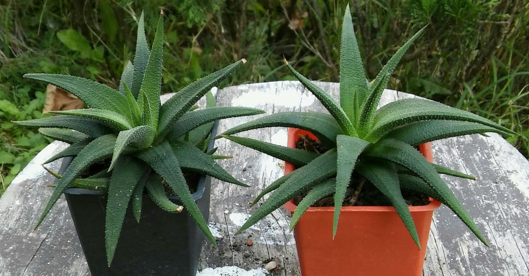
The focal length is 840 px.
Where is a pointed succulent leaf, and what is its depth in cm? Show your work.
Location: (421, 113)
Opposite edges: (375, 116), (513, 132)
Span in pixels = √((513 - 375)² + (132 - 116)²) = 139 px
Physical span ≈ 7.9 cm
Distance = focal length · physical span / span in pixels = 840 · 7.9 / 139 = 47.7 cm
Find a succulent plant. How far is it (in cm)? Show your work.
Location: (364, 143)
Opposite edges: (217, 137), (515, 132)
Span in pixels = √((515 - 217)² + (137 - 132)²) = 298 px
Physical span ≈ 17.3 cm
Distance = focal length · physical span / span in pixels = 840 · 17.3 / 298 = 48.8 cm
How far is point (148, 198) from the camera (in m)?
0.509
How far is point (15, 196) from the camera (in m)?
0.643
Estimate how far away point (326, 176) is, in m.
0.490
